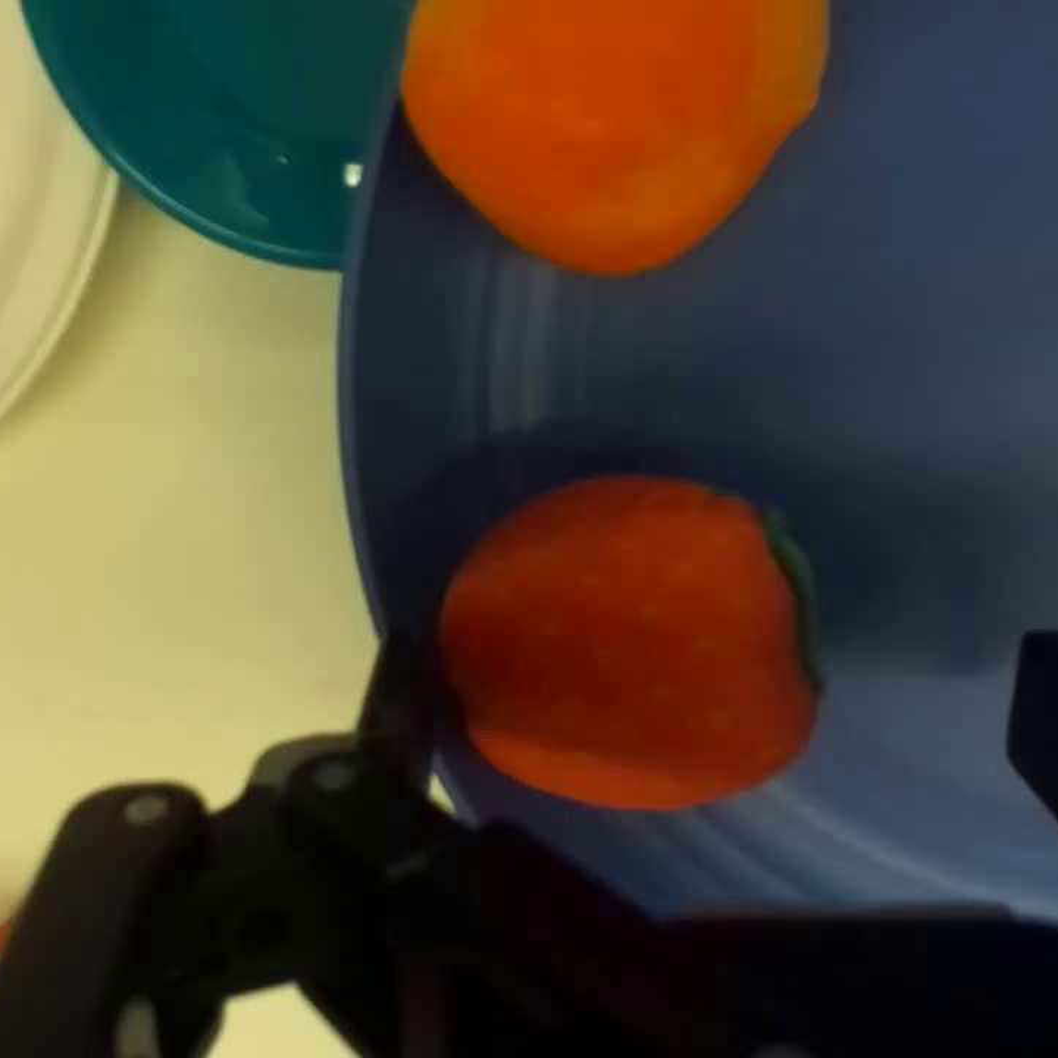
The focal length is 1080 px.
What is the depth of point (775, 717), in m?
0.147
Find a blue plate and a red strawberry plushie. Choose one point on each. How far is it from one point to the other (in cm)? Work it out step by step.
Blue plate: pixel (1042, 343), depth ≈ 17.3 cm
Red strawberry plushie: pixel (625, 626), depth ≈ 14.4 cm
Difference in the image plane ≈ 8.2 cm
Depth difference = 17.3 − 14.4 = 2.9 cm
Total distance = √(difference in the image plane² + depth difference²) = √(8.2² + 2.9²) = 8.7 cm
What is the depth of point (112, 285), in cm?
19.7
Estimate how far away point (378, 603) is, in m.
0.163
